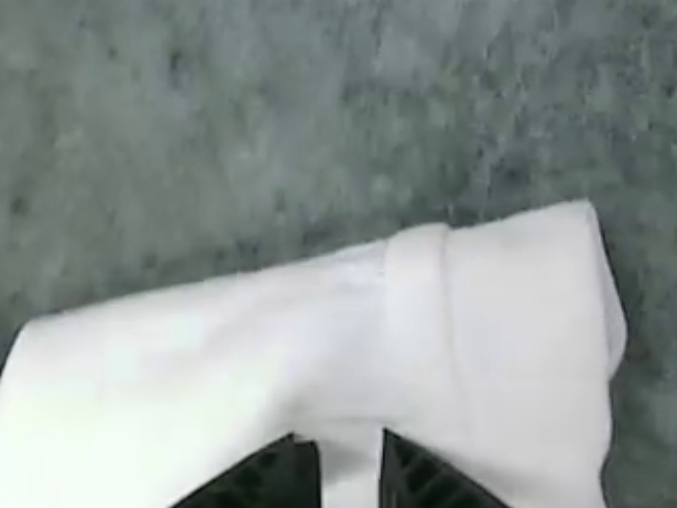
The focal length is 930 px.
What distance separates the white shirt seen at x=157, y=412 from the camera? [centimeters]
approx. 14.0 centimetres
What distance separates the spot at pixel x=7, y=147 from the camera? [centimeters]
approx. 14.3 centimetres
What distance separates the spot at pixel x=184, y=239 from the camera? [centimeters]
approx. 14.6 centimetres
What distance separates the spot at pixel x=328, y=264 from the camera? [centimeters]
approx. 13.5 centimetres
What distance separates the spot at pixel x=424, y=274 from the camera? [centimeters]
approx. 12.8 centimetres
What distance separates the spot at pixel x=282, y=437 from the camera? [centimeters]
approx. 13.7 centimetres
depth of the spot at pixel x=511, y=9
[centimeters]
approx. 13.1 centimetres
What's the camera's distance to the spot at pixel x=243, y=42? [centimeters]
approx. 13.5 centimetres
